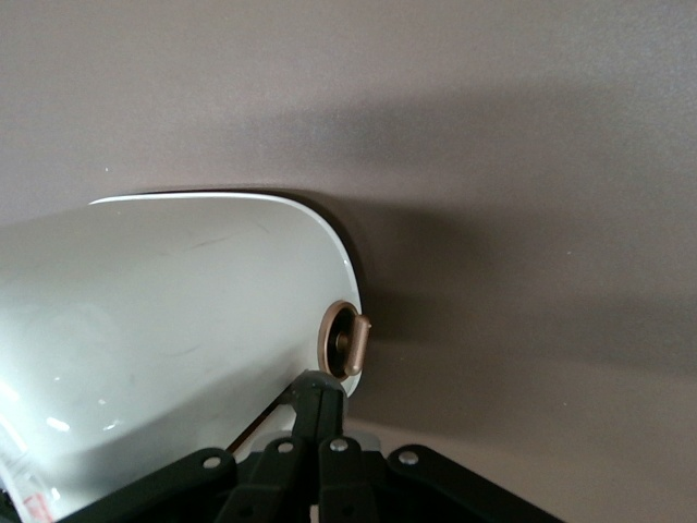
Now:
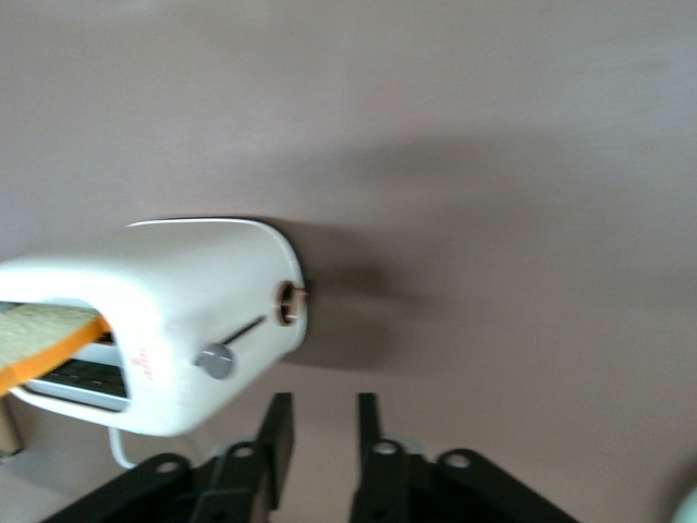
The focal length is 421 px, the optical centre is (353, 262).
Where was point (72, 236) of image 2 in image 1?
[24, 219]
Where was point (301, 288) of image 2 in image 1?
[361, 314]
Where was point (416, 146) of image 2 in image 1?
[607, 48]
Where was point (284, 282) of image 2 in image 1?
[339, 305]
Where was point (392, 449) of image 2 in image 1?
on the gripper
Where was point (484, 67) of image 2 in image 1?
out of view
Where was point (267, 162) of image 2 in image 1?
[303, 96]
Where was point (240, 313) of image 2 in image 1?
[260, 380]
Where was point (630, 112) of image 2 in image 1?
out of view
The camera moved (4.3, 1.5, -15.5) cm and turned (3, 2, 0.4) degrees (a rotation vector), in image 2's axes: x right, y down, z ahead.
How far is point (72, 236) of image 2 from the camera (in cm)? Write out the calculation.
Match in image 1: (24, 219)
Lens distortion: small
With the camera's turn undone = (24, 219) rotated by (-3, -2, -0.4) degrees = (1, 243)
Parallax in x = 1 - 72 = -71 px
Pixels from centre = 1 - 353 = -352 px
Depth = (focal length · move right - pixels from centre · move ahead) / parallax = (421 · 4.3 - (-352) · (-15.5)) / (-71) = (1810.3 - 5456) / (-71) = -3645.7 / (-71) = 51.3 cm
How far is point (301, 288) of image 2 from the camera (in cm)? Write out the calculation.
Match in image 1: (361, 314)
Lens distortion: small
With the camera's turn undone = (361, 314) rotated by (-3, -2, -0.4) degrees = (347, 337)
Parallax in y = 337 - 288 = 49 px
Pixels from centre = 337 - 262 = 75 px
Depth = (focal length · move down - pixels from centre · move ahead) / parallax = (421 · 1.5 - 75 · (-15.5)) / 49 = (631.5 - (-1162.5)) / 49 = 1794 / 49 = 36.6 cm
